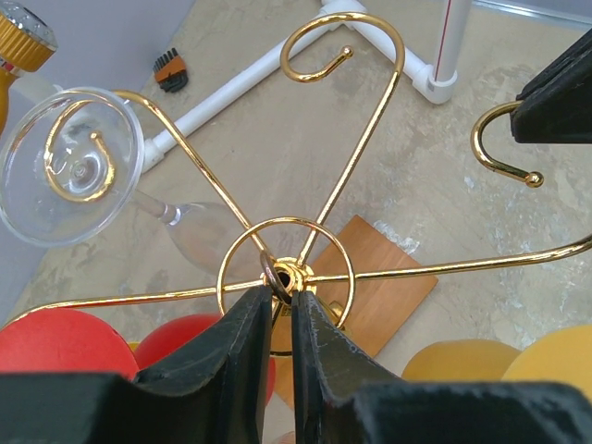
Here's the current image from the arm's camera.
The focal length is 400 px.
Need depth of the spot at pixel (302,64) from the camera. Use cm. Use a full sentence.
Measured from the camera, the spot at pixel (302,64) is 57.2 cm away.
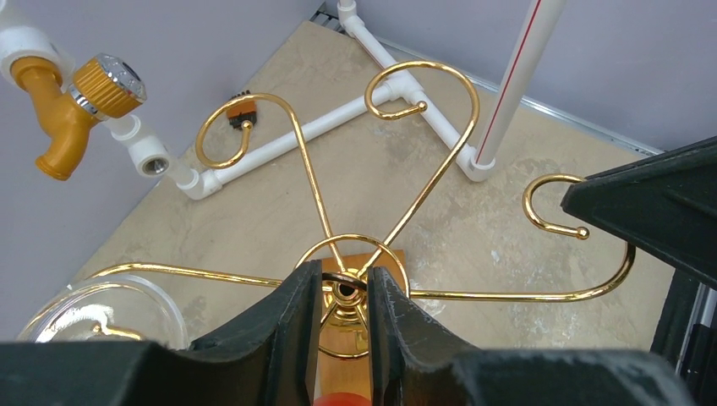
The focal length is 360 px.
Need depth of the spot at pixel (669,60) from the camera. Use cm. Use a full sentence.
Measured from the camera, the spot at pixel (669,60) is 46.4 cm away.
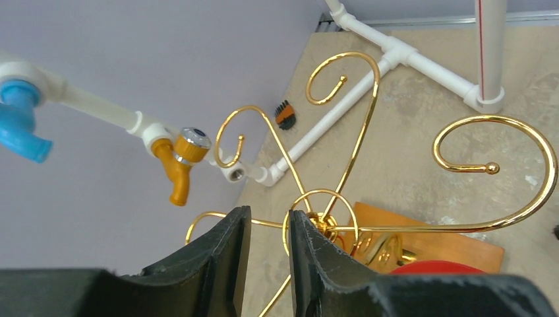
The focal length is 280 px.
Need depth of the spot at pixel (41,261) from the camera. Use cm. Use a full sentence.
Measured from the camera, the spot at pixel (41,261) is 42.1 cm away.
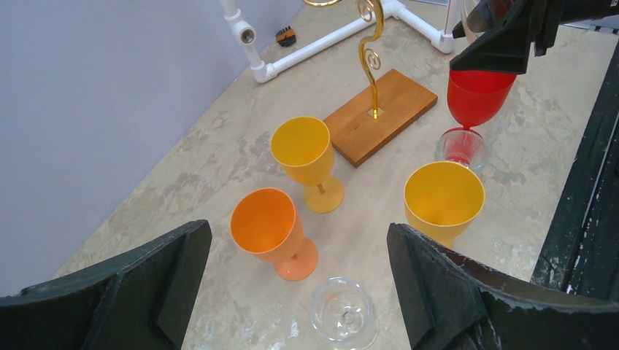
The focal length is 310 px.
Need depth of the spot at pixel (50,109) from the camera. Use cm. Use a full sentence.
Measured from the camera, the spot at pixel (50,109) is 49.3 cm away.
